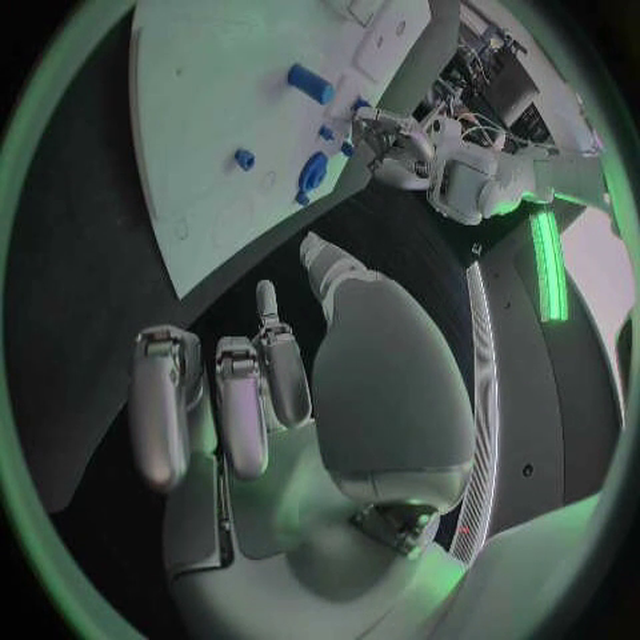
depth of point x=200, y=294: 23.9cm
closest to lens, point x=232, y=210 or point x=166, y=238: Point x=166, y=238
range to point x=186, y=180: 9.6cm
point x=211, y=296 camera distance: 27.1cm
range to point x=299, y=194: 27.7cm
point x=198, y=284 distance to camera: 21.9cm
